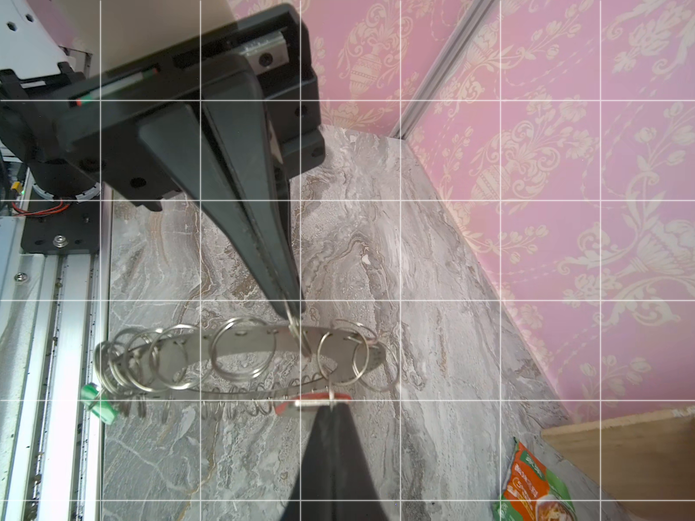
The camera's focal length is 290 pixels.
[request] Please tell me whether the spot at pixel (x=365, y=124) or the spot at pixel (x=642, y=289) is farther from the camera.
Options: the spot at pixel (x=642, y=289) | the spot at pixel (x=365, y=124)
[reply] the spot at pixel (x=365, y=124)
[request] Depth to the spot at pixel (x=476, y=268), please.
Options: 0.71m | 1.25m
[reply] 0.71m
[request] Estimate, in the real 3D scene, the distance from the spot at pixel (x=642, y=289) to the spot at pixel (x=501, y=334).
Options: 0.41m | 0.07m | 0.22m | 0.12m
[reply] 0.22m
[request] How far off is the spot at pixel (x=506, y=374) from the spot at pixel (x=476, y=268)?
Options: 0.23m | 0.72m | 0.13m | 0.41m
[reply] 0.23m
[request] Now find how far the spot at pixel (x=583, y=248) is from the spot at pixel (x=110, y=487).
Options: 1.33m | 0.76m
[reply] 0.76m
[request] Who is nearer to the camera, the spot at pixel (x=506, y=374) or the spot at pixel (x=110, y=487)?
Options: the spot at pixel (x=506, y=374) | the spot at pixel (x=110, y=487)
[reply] the spot at pixel (x=110, y=487)
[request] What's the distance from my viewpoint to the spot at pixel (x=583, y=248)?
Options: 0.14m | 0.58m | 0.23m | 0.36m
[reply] 0.58m
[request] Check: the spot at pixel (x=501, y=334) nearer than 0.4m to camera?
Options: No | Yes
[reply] No
